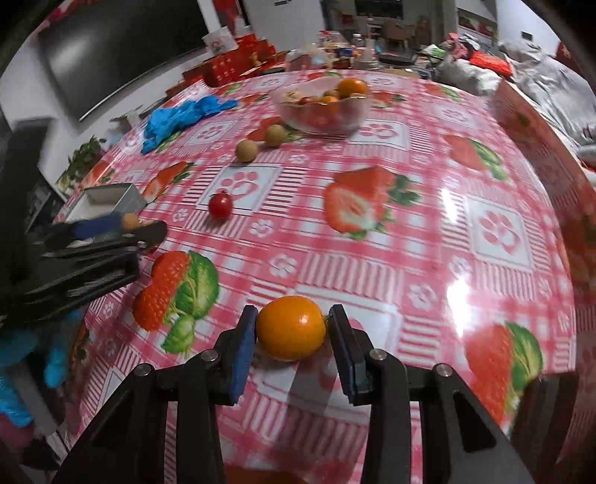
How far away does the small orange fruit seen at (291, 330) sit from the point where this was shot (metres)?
Its depth is about 0.100 m.
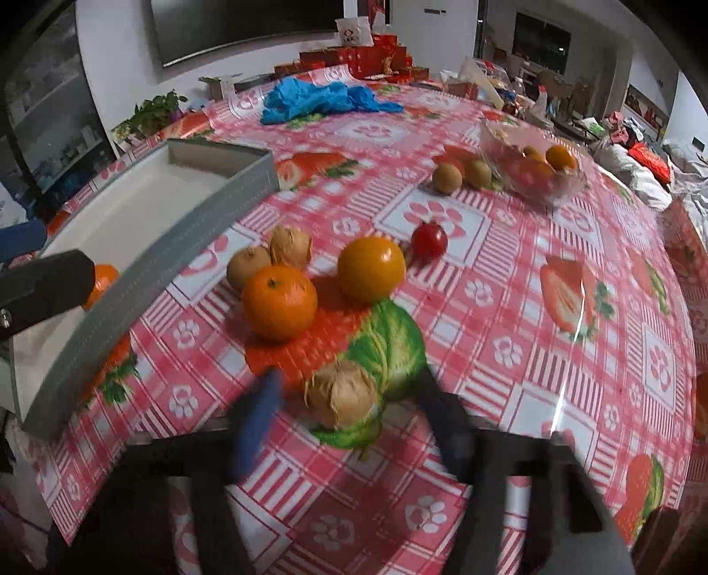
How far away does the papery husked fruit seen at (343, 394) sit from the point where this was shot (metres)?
Its depth is about 0.097 m.
